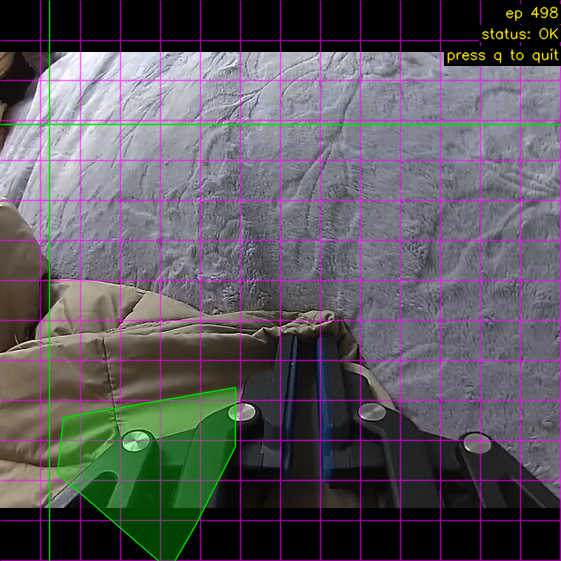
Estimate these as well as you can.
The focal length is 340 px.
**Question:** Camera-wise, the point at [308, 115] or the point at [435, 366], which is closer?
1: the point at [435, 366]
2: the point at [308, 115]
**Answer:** 1

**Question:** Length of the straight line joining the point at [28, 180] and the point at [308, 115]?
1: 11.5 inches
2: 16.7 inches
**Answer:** 1

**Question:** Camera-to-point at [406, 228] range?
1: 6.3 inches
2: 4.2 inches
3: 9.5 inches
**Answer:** 2

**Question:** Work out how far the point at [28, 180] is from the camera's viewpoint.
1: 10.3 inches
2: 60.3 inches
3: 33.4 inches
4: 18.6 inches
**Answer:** 1

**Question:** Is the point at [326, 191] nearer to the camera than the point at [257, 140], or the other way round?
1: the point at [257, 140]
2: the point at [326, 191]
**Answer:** 2

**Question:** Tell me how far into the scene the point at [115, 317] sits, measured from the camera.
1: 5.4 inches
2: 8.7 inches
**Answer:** 1

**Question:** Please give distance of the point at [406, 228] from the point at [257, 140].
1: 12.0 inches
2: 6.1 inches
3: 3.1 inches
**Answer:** 3

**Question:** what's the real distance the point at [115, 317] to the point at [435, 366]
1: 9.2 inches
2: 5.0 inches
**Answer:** 2

